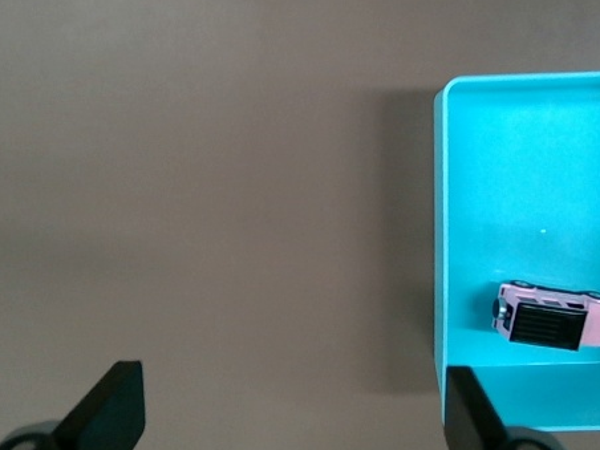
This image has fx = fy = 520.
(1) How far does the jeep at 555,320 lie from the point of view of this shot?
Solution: 48.4 cm
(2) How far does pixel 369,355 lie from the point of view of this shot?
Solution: 57.1 cm
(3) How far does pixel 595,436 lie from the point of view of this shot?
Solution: 57.3 cm
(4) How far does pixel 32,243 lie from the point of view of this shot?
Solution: 57.1 cm
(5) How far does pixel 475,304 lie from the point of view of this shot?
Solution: 54.5 cm
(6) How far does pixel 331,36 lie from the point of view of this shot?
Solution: 49.1 cm
